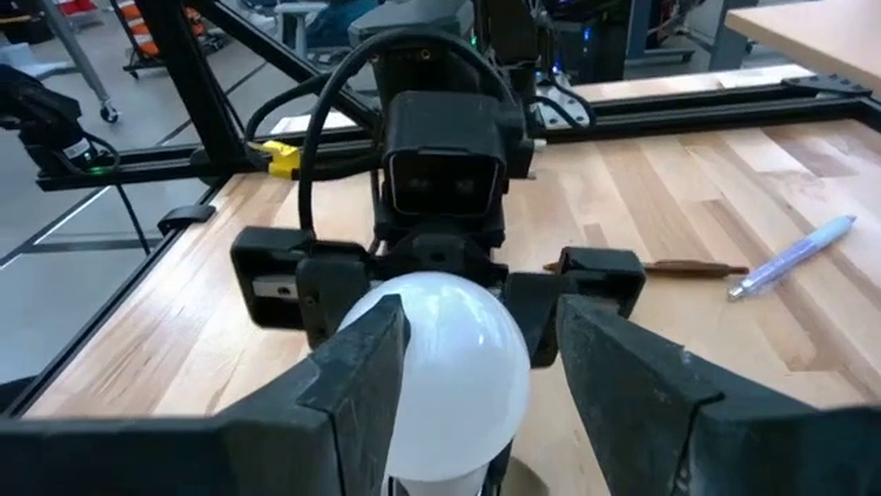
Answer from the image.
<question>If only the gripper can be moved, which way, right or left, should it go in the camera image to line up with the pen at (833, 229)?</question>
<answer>right</answer>
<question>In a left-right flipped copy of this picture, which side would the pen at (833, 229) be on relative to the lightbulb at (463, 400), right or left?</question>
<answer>left</answer>
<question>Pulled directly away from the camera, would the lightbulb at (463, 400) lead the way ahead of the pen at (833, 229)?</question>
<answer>no</answer>
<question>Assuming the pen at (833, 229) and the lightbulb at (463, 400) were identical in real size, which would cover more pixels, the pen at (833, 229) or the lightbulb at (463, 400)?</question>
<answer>the lightbulb</answer>
